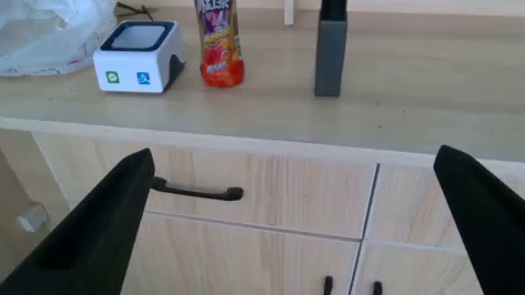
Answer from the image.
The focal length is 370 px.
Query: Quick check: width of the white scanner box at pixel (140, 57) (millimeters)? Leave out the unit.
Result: 133
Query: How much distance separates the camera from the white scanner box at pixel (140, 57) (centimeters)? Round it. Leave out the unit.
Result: 48
